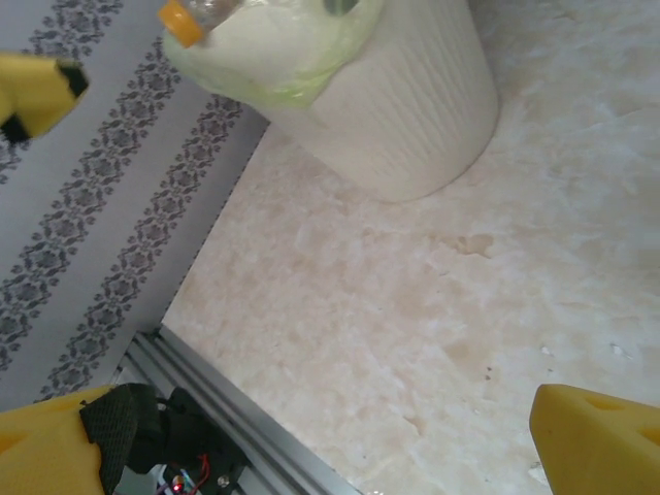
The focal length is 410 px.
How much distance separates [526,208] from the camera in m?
0.412

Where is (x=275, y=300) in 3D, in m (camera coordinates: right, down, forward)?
(-0.078, 0.070, 0.585)

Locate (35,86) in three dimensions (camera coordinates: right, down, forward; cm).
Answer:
(-19.6, -11.0, 26.7)

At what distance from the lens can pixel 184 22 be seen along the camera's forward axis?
28.8 centimetres

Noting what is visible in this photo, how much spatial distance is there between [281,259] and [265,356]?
0.147 meters

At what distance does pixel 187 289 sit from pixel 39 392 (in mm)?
301

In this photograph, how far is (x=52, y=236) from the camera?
2.166 feet

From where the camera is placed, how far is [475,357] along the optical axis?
38.2cm

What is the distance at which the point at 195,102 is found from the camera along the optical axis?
30.50 inches

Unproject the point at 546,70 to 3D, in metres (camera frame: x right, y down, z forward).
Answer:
(0.251, -0.211, 0.467)

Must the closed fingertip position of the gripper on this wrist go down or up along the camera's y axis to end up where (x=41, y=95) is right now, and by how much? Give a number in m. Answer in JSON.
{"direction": "up", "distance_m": 0.141}

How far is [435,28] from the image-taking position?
0.347 m

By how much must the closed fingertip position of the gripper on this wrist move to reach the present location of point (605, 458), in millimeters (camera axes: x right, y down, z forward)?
(47, 1, -24)

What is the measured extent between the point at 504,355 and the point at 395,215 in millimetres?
218

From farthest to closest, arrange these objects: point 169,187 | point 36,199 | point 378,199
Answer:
point 169,187 → point 36,199 → point 378,199

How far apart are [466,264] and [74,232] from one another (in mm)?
632

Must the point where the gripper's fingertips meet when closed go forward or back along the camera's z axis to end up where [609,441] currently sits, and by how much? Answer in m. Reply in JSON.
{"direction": "back", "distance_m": 0.025}

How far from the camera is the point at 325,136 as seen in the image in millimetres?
405

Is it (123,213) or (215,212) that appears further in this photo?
(215,212)

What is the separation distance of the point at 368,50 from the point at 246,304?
0.415m

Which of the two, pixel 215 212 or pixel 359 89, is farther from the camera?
pixel 215 212

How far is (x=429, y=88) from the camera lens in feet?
1.227

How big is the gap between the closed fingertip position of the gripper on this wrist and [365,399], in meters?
0.362

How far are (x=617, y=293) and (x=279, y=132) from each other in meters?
0.618

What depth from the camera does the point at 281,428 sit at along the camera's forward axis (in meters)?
0.488

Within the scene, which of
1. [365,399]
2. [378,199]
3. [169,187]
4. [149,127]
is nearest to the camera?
[365,399]

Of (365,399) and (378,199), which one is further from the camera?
(378,199)
